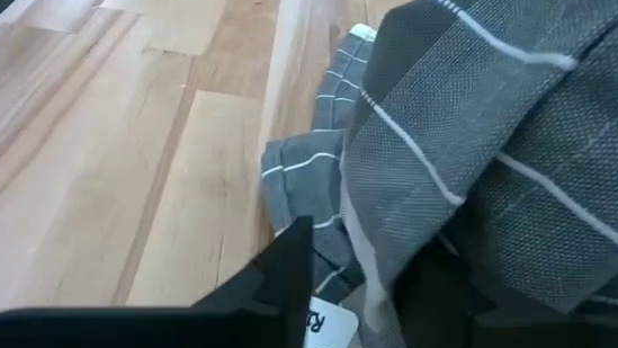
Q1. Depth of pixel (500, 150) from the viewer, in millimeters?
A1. Roughly 77 mm from the viewpoint.

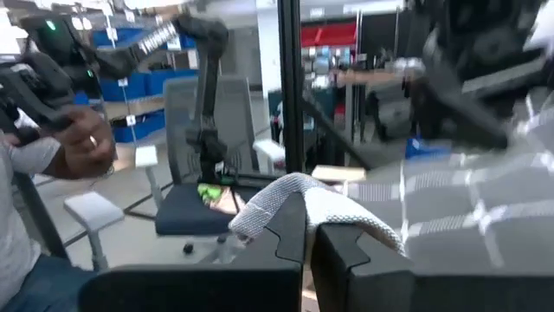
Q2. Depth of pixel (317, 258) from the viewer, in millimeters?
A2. Roughly 83 mm from the viewpoint.

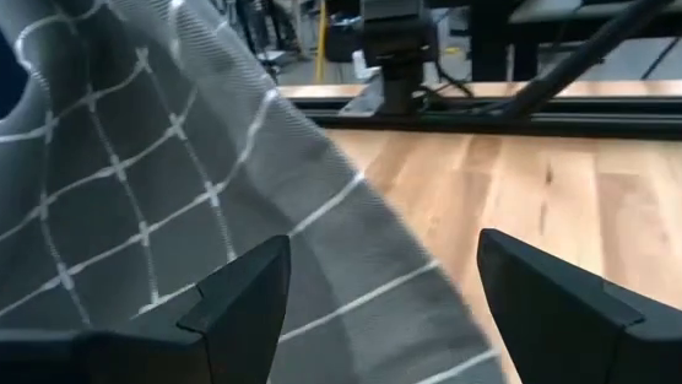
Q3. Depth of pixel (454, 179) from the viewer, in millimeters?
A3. Roughly 403 mm from the viewpoint.

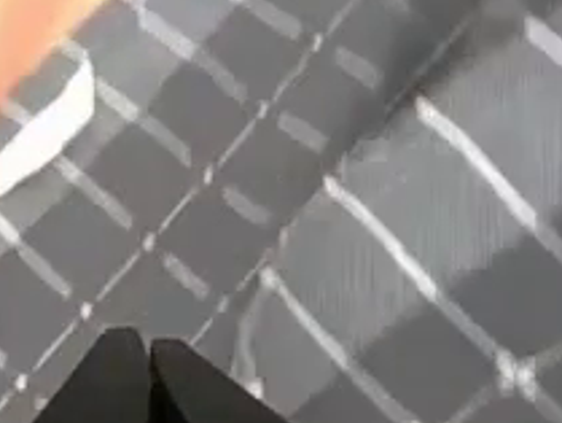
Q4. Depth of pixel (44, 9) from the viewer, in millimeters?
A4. Roughly 308 mm from the viewpoint.

